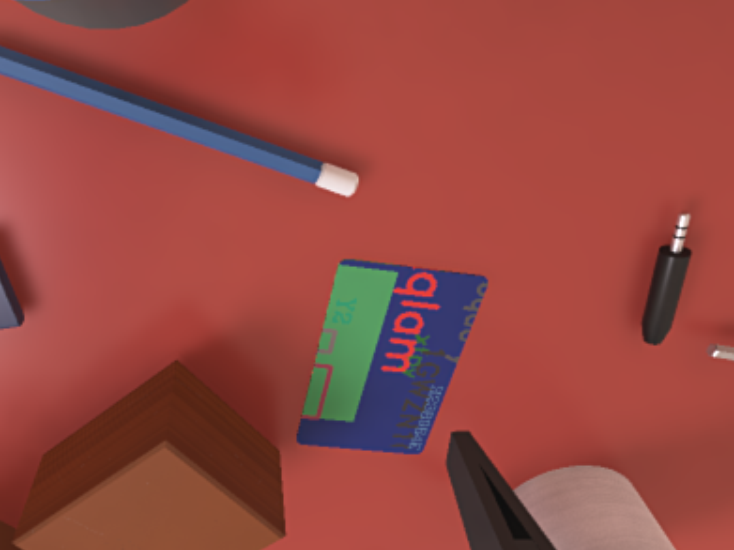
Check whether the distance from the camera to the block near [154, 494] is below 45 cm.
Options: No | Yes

Yes

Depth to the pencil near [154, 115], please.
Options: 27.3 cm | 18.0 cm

18.0 cm

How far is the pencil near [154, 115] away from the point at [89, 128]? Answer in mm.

22 mm

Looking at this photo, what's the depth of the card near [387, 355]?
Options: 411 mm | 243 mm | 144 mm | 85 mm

243 mm

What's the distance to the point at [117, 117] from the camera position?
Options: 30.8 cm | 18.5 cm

18.5 cm

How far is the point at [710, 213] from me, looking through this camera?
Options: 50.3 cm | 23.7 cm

23.7 cm

